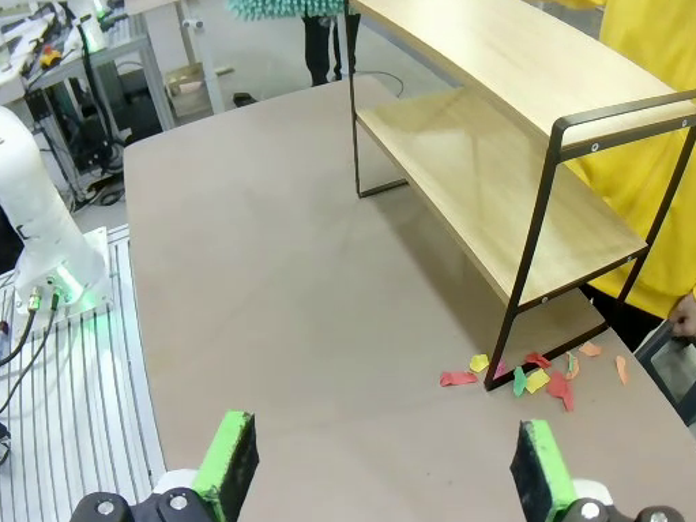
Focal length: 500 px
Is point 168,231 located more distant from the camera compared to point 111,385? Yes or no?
Yes
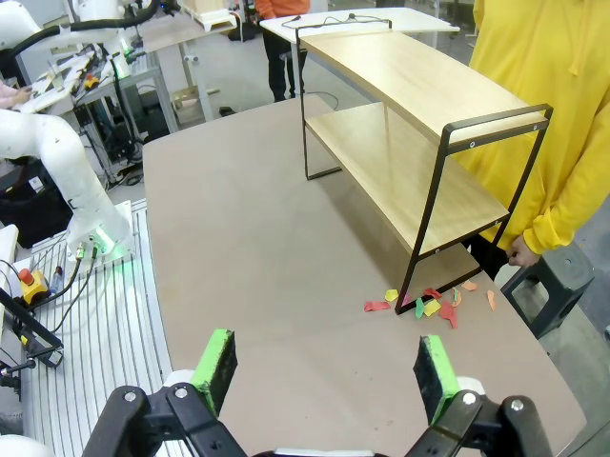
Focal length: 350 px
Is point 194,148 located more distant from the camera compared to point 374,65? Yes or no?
Yes
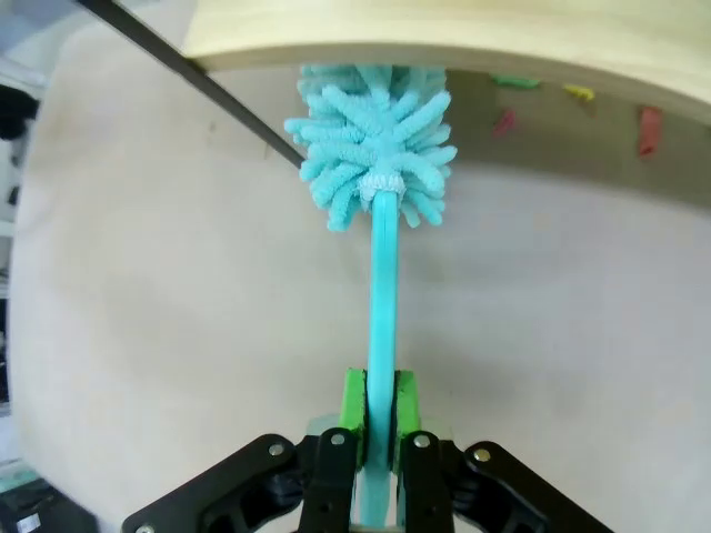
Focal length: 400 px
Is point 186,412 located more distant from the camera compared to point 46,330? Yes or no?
No
